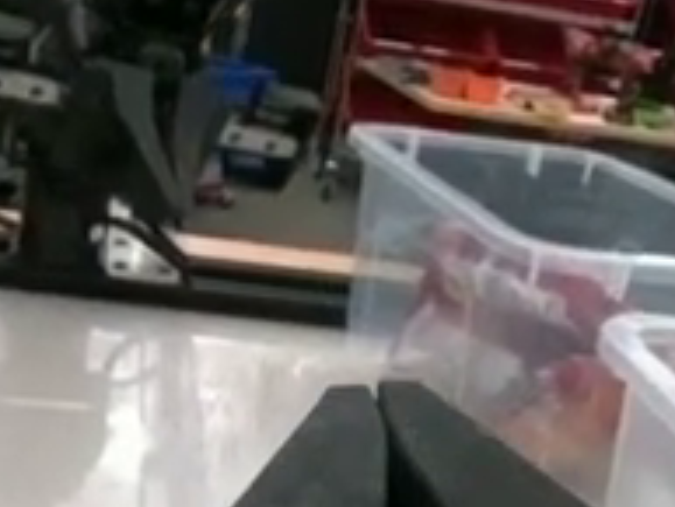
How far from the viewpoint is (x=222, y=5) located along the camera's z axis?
0.52 m

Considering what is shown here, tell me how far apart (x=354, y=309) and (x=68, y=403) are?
0.20 meters

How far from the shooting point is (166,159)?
503 millimetres

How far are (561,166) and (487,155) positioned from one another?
5.0 cm

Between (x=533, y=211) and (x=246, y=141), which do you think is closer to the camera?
(x=246, y=141)

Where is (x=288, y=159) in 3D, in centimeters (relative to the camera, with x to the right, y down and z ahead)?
(-2.6, -4.9, 58.3)

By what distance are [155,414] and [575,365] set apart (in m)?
0.22

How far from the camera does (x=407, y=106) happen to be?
3.47 m

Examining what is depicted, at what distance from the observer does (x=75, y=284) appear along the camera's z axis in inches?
28.93

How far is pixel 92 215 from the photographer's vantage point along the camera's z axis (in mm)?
742

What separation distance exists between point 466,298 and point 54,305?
0.31 meters

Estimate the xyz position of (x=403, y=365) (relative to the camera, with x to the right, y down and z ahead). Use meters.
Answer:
(0.036, 0.062, 0.641)

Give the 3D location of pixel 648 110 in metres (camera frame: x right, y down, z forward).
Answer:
(0.941, -0.438, 3.520)

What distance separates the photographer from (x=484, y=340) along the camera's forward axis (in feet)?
1.70

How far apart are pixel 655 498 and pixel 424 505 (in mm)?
301

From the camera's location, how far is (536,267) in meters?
0.48

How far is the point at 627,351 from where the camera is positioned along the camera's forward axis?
374 mm

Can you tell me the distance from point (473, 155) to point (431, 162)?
1.14 inches

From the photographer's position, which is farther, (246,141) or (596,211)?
(596,211)

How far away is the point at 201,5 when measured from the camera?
51.9 cm
